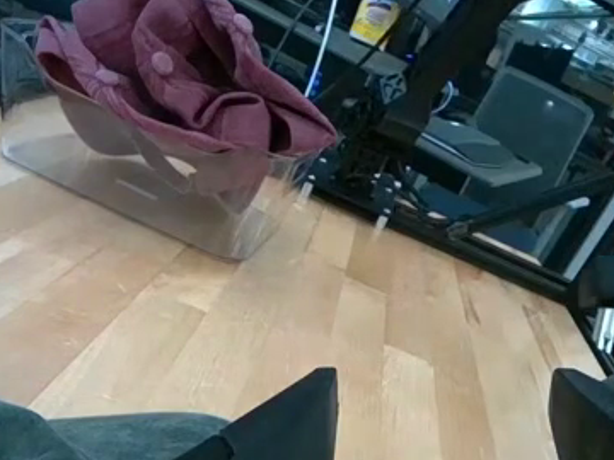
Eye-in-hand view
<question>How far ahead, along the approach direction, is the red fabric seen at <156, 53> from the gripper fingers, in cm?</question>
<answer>Roughly 37.8 centimetres</answer>
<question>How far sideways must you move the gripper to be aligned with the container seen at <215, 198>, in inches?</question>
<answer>Left: 6.1 inches</answer>
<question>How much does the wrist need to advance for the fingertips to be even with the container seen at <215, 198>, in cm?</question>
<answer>Roughly 37.9 centimetres</answer>
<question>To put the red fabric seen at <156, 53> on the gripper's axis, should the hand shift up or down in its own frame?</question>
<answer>Up</answer>
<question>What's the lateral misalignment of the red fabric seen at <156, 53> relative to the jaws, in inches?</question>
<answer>Left: 7.5 inches</answer>
